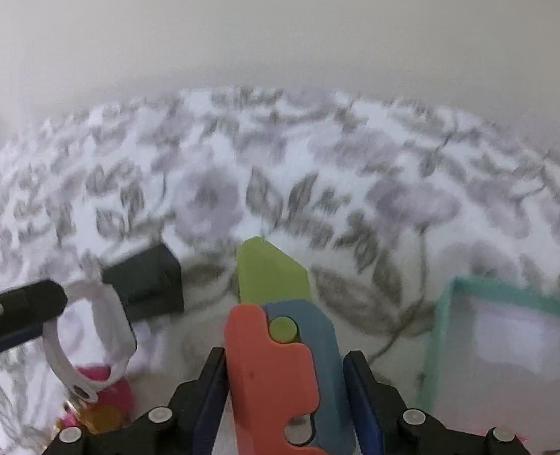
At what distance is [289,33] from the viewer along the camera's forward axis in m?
0.312

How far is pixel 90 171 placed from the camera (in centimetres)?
31.8

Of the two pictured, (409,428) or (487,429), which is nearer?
(409,428)

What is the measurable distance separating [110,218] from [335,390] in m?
0.246

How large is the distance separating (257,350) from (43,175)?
434 mm

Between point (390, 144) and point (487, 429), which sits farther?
point (390, 144)

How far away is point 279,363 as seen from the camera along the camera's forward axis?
0.099 meters

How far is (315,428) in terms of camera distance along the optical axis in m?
0.088

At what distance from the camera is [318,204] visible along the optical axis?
22.6 centimetres

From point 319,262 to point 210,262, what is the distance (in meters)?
0.073

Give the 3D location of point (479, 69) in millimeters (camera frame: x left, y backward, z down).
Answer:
(-210, -258, -181)

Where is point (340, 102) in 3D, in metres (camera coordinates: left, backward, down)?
(-0.063, -0.313, -0.135)

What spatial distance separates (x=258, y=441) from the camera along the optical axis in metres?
0.083

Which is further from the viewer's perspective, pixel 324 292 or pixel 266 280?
pixel 324 292

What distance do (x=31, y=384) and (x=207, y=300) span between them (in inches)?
6.60

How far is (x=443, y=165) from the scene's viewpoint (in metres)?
0.238

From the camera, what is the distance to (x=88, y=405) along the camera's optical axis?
0.406 ft

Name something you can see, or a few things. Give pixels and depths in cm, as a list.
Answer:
- teal-rimmed box (440, 323): 13.5 cm
